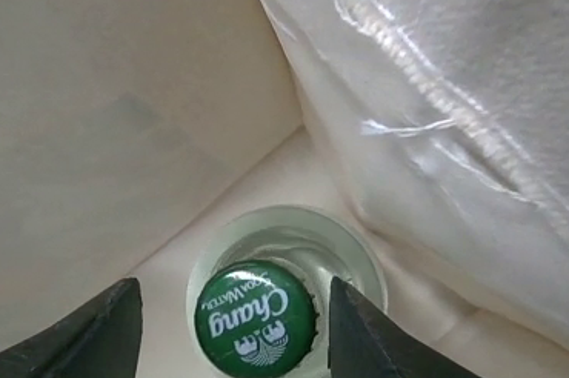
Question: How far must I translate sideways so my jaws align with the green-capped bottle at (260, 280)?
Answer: right by 0.7 cm

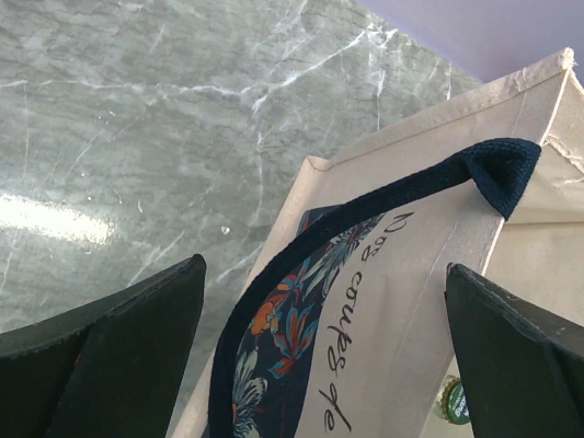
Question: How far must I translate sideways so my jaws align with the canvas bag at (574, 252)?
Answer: right by 16.7 cm

